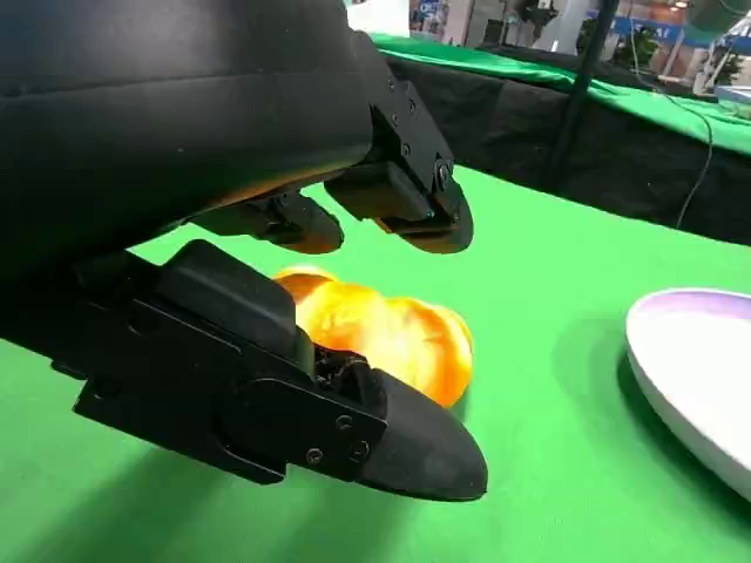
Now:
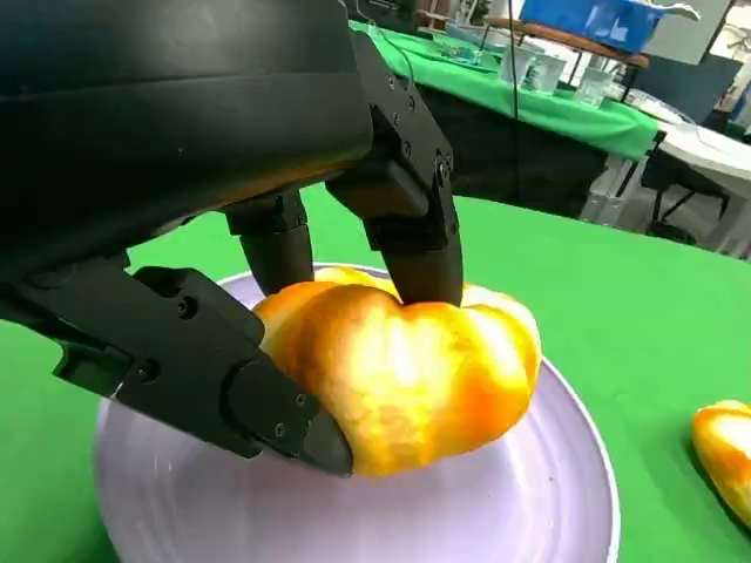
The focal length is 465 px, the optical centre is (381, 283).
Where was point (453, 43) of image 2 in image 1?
[742, 106]
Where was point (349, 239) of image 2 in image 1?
[704, 282]
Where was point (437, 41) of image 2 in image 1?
[724, 105]
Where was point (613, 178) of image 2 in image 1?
out of view
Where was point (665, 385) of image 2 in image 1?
out of view
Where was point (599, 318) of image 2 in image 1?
out of view
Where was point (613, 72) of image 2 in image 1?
out of view
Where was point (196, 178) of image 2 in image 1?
on the gripper
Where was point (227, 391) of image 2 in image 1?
on the gripper
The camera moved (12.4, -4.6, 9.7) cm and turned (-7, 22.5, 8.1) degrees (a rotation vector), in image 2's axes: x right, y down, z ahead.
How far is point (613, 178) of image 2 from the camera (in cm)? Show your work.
Match in image 1: out of view, so can't triangulate
Estimated depth ≈ 85.9 cm
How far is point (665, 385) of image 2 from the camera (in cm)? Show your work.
Match in image 1: out of view, so can't triangulate
Estimated depth ≈ 28.9 cm
